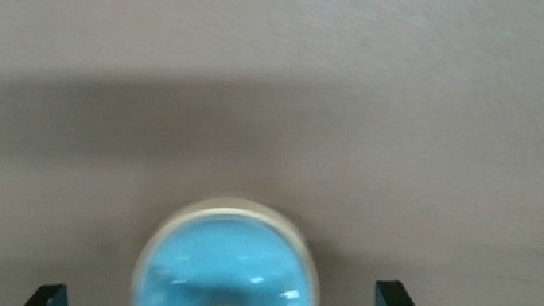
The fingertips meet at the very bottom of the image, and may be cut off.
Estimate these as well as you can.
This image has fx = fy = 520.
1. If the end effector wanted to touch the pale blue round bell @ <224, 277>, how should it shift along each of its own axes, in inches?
I can touch the pale blue round bell @ <224, 277> with my fingertips by moving 0.0 inches right, 0.2 inches up and 0.0 inches forward.
